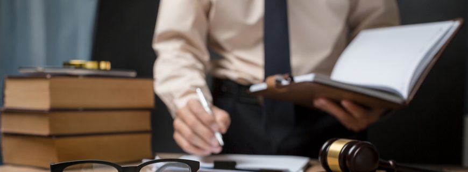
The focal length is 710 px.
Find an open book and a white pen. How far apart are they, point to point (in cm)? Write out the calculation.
Open book: pixel (371, 67), depth ≈ 115.9 cm
White pen: pixel (209, 112), depth ≈ 115.2 cm
Offset in the image plane ≈ 27.6 cm
Depth offset = 115.9 - 115.2 = 0.7 cm
Straight-line distance = sqrt(offset in the image plane^2 + depth offset^2) = sqrt(27.6^2 + 0.7^2) = 27.6 cm
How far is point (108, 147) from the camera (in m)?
1.272
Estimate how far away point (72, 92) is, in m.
1.218
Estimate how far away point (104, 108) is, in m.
1.266
